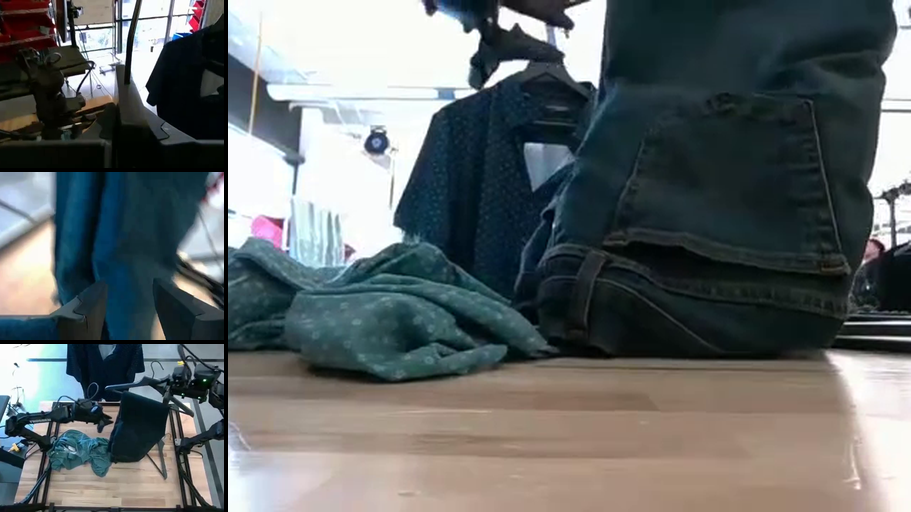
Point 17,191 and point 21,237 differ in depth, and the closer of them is point 21,237.
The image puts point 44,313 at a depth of 34.9 centimetres.
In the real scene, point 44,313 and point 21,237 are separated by 25.8 centimetres, point to point.
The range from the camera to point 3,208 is 176.9 centimetres.
